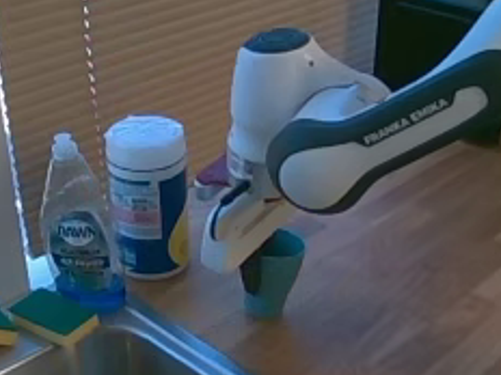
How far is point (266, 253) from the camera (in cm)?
107.4
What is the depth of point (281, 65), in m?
0.873
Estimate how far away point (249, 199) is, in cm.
97.0
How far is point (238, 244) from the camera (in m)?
0.974
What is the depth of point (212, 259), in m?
0.970
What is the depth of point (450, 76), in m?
0.744
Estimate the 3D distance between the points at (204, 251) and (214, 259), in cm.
1.6
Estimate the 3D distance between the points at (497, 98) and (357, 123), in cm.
12.3
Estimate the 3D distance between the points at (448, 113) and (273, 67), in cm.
19.7
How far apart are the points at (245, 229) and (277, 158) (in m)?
0.164
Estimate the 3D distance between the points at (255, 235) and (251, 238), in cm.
1.0
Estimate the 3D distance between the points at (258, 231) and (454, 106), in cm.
32.0
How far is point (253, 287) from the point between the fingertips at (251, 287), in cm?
1.7
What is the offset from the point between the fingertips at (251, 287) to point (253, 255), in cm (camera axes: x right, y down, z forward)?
0.0, -4.4, -6.2
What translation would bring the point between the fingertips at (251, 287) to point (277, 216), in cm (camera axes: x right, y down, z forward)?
2.8, -9.0, -7.1
